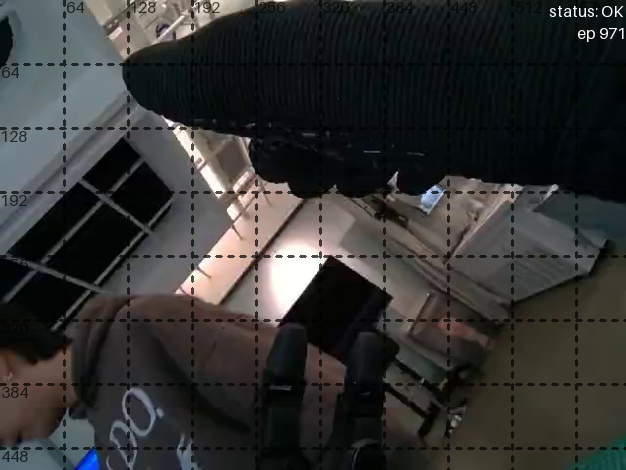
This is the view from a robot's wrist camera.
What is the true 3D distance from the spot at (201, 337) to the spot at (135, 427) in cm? approx. 10.1 centimeters
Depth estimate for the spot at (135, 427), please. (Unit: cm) approx. 36.7 centimeters
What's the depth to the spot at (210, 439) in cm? approx. 32.1 centimeters
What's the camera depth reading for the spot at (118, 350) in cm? approx. 38.4 centimeters
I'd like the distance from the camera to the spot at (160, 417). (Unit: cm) approx. 34.6 centimeters
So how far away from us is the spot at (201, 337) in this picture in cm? approx. 38.1 centimeters
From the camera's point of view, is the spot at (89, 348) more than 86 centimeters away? no
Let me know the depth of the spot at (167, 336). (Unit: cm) approx. 38.4 centimeters
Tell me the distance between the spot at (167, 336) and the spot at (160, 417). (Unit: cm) approx. 7.3 centimeters
